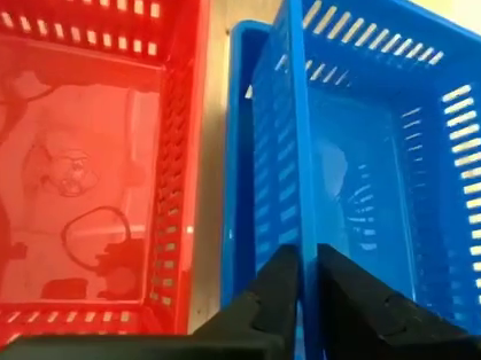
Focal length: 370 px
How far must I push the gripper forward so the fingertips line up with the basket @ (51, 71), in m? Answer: 0.087
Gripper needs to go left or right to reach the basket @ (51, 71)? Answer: left
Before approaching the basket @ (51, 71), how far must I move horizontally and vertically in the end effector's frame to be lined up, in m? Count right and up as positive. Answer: (-0.113, 0.048)
